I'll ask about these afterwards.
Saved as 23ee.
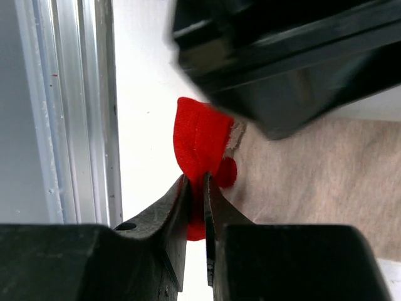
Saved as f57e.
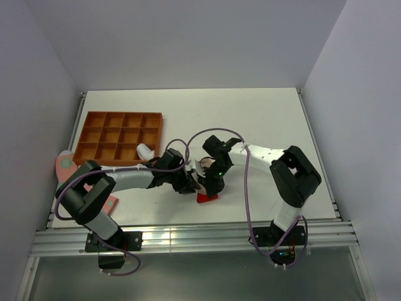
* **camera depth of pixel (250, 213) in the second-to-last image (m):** 0.175
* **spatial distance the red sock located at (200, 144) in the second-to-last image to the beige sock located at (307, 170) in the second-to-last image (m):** 0.070
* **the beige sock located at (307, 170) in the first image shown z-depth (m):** 0.154
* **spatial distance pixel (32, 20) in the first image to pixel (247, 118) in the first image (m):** 0.223
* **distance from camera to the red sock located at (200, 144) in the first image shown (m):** 0.137
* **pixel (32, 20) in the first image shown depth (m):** 0.210
